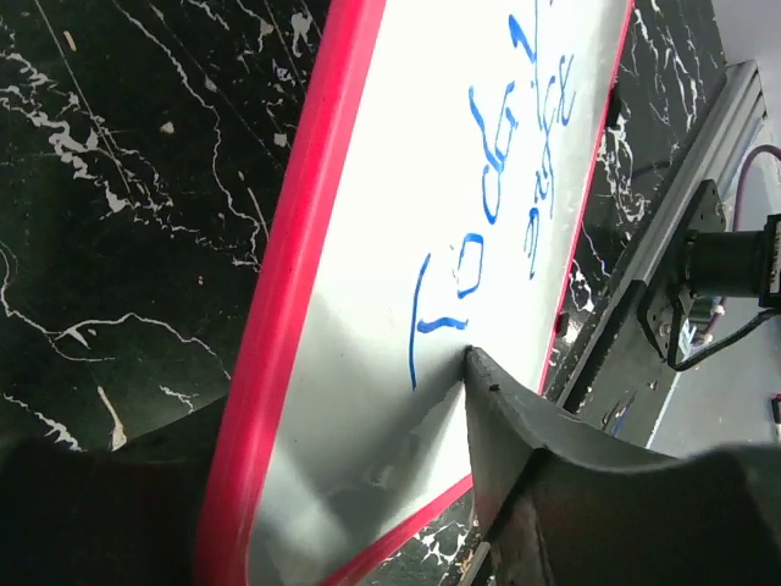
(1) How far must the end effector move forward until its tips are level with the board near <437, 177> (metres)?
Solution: Around 0.008 metres
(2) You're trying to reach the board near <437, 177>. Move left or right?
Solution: Right
